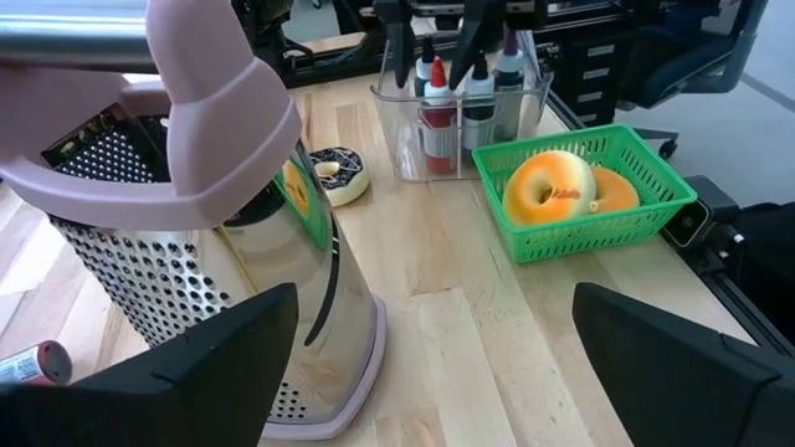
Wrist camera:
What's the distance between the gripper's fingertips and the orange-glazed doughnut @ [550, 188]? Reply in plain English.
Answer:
The separation between the fingertips and the orange-glazed doughnut @ [550, 188] measures 270 mm.
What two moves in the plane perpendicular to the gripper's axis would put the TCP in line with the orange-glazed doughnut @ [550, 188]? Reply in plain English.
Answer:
Aligning the claw with the orange-glazed doughnut @ [550, 188] in the gripper's frame takes 118 mm right and 31 mm down.
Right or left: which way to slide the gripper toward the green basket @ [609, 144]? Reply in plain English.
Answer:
In this image, the green basket sits on the gripper's right.
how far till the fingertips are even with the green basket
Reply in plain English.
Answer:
Depth-wise, along the approach, the green basket lies in front of the fingers by 296 mm.
